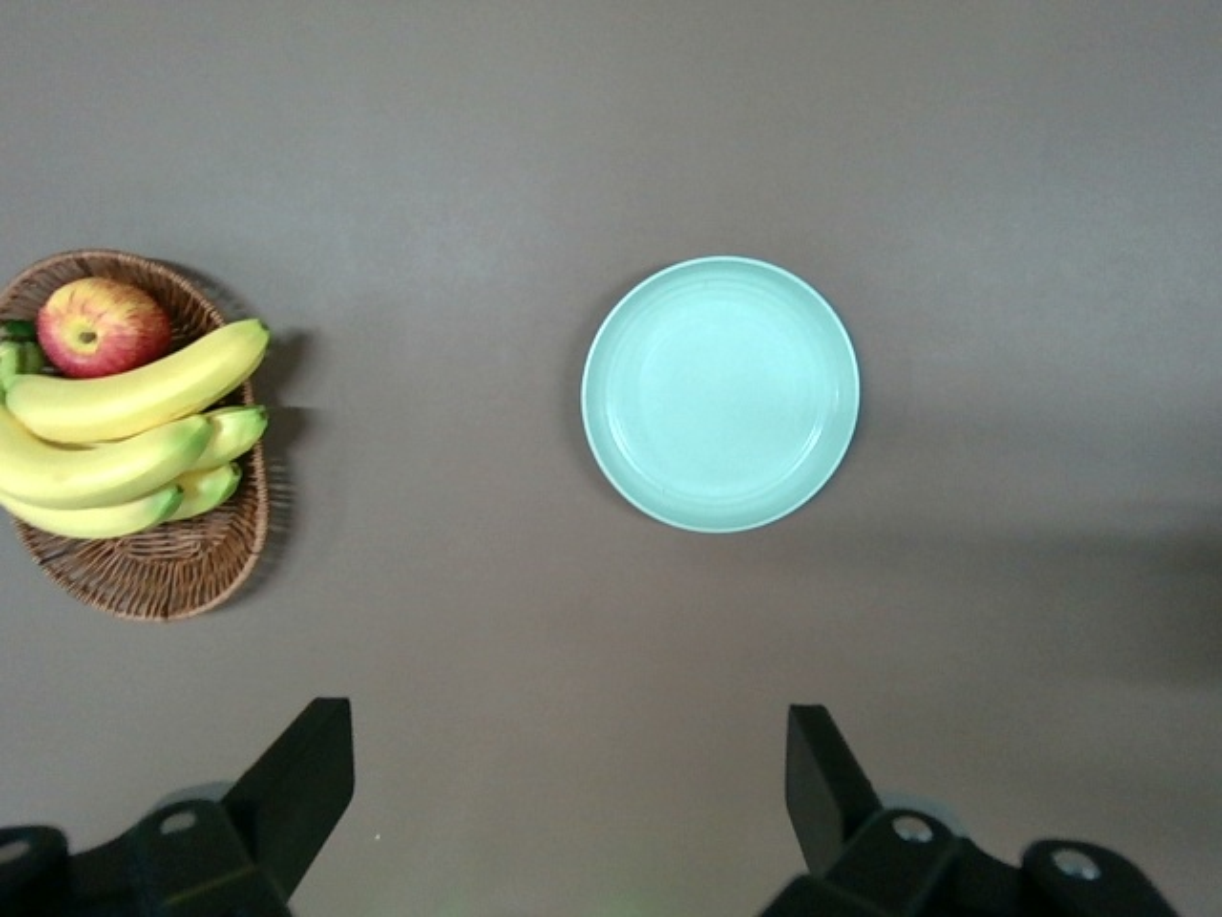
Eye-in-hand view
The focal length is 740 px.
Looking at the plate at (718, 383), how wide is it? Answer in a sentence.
To fit around the plate at (718, 383), the fingers should spread 20.0 centimetres.
